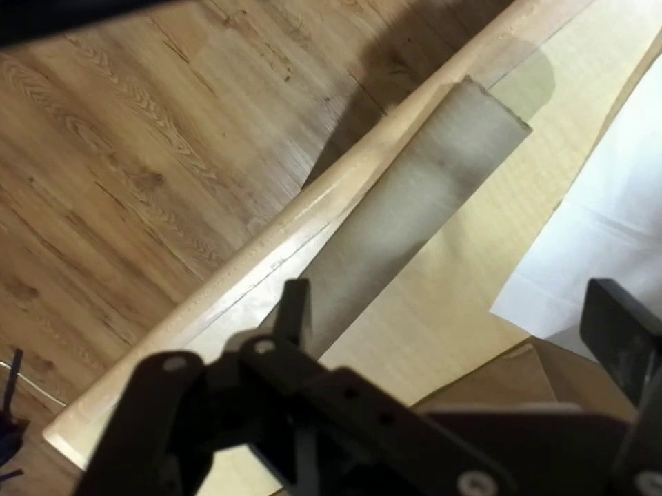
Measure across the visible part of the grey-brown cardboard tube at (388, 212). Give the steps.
True size ≈ 4.4 cm
Edge pixels: (367, 193), (423, 244)
Size in pixels = sqrt((423 - 367)^2 + (244 - 193)^2) = 76 px
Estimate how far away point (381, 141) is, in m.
0.295
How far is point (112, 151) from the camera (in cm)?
118.7
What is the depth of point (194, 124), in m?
1.126
